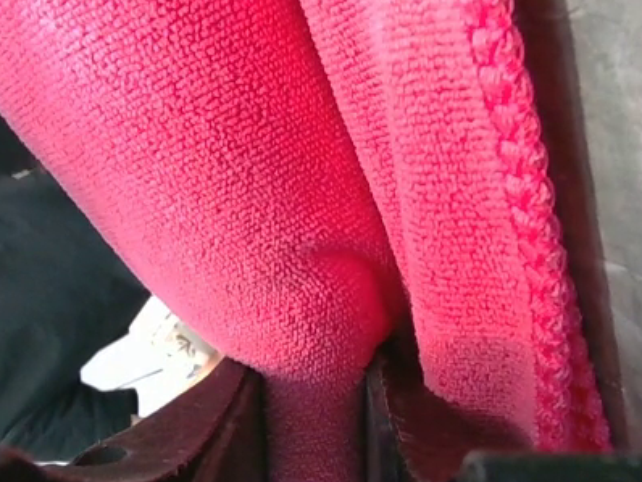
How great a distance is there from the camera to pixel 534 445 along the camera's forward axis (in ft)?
0.33

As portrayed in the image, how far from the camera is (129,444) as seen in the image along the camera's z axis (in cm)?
8.1

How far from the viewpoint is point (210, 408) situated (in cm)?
9.4

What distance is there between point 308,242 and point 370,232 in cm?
1.2

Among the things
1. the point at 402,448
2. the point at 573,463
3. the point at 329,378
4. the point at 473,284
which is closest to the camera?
the point at 573,463

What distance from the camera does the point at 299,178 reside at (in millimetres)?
108

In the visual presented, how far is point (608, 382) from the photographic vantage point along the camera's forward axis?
10.5 cm

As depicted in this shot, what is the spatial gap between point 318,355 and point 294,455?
2.2 cm

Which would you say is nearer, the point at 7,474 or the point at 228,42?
the point at 7,474

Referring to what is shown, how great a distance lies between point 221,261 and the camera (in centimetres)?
11.3

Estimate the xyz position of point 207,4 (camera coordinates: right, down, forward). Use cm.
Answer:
(-1.7, -3.6, 9.8)

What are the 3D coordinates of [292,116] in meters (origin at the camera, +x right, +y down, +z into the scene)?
(-0.005, -0.020, 0.106)

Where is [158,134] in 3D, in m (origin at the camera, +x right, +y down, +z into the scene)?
(-0.026, -0.017, 0.103)

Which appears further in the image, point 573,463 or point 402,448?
point 402,448

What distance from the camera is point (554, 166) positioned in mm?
94

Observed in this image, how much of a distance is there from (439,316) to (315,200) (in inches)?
1.14

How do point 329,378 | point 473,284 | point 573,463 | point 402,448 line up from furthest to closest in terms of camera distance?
point 329,378 → point 473,284 → point 402,448 → point 573,463

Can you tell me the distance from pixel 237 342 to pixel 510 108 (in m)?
0.07

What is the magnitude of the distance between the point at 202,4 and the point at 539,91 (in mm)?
52

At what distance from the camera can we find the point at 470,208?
0.09 meters

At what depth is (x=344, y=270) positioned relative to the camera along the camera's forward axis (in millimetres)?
116

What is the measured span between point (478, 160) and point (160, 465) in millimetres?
57
